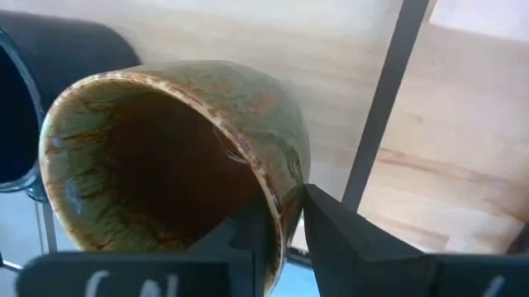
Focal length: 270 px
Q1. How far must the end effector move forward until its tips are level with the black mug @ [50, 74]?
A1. 4.1cm ahead.

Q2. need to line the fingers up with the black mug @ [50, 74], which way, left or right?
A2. Left, as far as I can tell.

